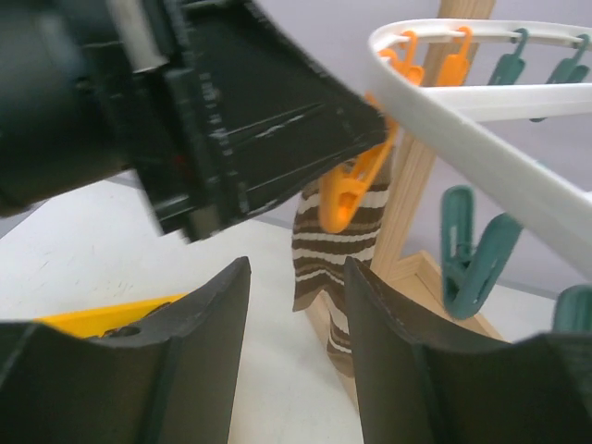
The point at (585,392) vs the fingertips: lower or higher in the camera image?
lower
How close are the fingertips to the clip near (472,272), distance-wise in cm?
~7.7 cm
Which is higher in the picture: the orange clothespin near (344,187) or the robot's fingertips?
the orange clothespin near (344,187)
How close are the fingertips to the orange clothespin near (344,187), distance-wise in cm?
~4.5 cm
